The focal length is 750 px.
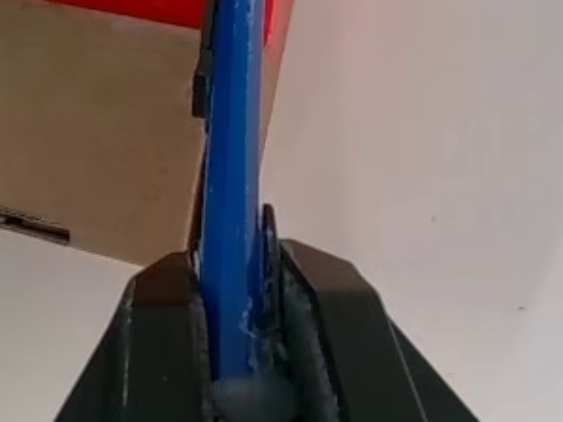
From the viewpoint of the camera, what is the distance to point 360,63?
0.208 m

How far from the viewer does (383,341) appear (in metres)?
0.074

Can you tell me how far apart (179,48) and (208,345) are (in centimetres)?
9.4

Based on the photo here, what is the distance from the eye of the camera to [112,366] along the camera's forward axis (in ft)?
0.226

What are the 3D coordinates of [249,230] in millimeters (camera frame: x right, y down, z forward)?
(-4, 2, 83)

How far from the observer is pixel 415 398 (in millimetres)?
69

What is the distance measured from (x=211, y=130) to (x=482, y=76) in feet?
0.427

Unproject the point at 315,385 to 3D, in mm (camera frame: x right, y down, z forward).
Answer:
(3, 16, 70)

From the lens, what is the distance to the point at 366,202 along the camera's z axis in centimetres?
21.2

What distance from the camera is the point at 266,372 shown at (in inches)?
3.01

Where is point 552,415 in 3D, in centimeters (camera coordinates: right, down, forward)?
(7.3, 5.5, 21.1)

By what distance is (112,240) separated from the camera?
0.160 meters

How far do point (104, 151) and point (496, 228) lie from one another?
4.28 inches

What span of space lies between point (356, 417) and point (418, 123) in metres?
0.151

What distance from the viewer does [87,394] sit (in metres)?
0.067

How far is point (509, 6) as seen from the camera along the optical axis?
0.655 feet

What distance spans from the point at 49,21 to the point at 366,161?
0.095 meters
